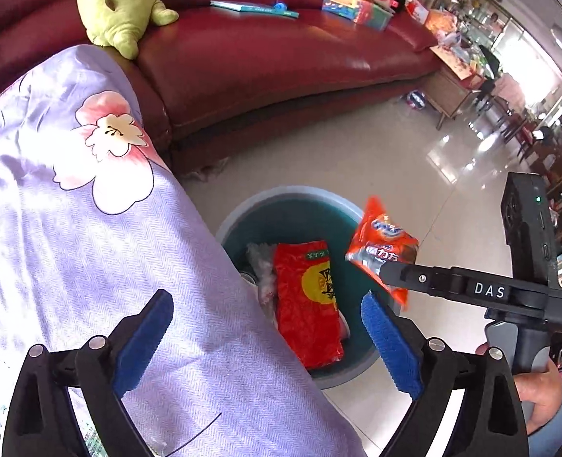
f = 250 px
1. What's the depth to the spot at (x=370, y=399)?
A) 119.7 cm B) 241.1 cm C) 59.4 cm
C)
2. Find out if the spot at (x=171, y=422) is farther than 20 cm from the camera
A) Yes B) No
B)
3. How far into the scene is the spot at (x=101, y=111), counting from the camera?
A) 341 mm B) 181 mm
B)
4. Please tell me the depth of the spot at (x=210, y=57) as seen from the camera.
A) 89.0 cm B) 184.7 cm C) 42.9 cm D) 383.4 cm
C)
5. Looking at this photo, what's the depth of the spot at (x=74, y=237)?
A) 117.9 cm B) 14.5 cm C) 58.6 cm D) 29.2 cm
B)
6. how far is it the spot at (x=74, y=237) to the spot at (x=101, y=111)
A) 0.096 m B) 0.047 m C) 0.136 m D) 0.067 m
C)
